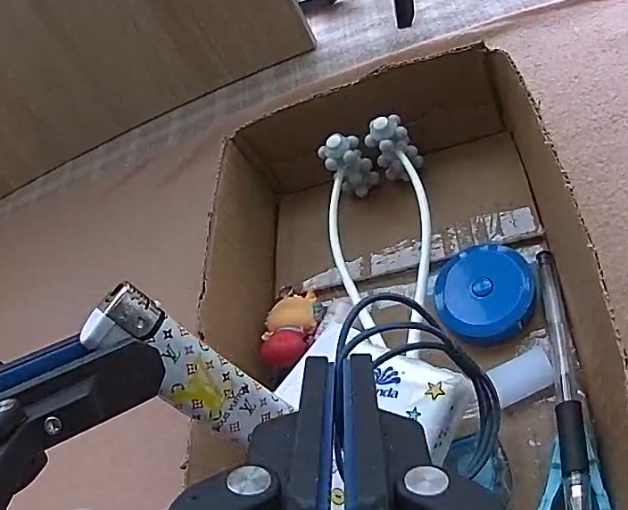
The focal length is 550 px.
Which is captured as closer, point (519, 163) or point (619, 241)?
point (619, 241)

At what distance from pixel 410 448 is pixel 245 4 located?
1.354 ft

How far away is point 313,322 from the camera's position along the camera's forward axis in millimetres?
274

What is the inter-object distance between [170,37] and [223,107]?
7.9 centimetres

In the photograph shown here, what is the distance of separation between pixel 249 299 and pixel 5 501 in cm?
20.0

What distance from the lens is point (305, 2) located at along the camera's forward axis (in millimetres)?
480

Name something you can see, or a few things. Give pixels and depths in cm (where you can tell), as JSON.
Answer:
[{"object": "pen", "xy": [558, 350], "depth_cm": 21.5}, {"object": "tissue pack", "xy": [424, 391], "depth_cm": 19.1}, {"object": "blue round disc", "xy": [486, 292], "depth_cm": 24.8}, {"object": "small red-and-orange figurine", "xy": [291, 324], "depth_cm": 27.3}, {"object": "white-armed massager", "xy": [375, 164]}]

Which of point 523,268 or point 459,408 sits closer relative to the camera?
point 459,408

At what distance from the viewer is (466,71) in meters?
0.281

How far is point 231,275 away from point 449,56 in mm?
164

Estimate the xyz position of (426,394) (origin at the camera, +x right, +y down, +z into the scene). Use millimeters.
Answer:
(40, 50, 190)

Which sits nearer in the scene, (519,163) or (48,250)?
(519,163)

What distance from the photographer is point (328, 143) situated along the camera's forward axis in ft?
0.965

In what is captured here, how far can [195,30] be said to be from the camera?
1.429 feet

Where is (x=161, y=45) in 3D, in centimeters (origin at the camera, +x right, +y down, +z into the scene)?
(-13.5, -18.2, 44.5)

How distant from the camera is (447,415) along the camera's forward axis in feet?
0.617

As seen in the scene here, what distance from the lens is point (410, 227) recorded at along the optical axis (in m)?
0.301

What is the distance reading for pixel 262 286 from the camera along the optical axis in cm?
30.7
